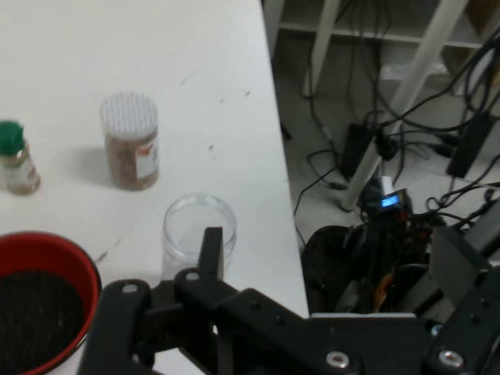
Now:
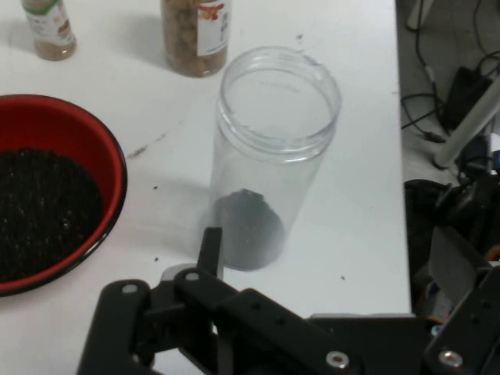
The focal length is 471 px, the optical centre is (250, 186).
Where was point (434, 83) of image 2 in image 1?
[331, 140]
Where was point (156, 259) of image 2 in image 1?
hidden
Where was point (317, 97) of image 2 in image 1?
[222, 219]
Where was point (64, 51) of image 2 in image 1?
[33, 187]
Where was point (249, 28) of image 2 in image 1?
[172, 146]
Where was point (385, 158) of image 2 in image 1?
[283, 230]
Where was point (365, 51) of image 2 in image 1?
[259, 152]
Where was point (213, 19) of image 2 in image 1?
[147, 155]
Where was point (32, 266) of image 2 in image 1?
[42, 358]
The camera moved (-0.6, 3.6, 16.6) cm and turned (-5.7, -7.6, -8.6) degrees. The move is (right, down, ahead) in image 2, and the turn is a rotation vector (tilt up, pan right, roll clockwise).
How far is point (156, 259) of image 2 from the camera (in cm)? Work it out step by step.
Same point in image 1: hidden, so can't triangulate
Estimated depth ≈ 37.3 cm
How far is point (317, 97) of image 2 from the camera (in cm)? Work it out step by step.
Same point in image 1: (222, 219)
Lens distortion: small
Without the rotation = (222, 219) rotated by (5.7, 7.6, 8.6) degrees = (283, 172)
Disparity in y = 172 − 97 = 75 px
Pixels from centre = 172 − 186 = -14 px
Depth = (focal length × move down − pixels from centre × move ahead) / disparity = (471 × 3.6 − (-14) × 16.6) / 75 = (1695.6 − (-232.4)) / 75 = 1928 / 75 = 25.7 cm
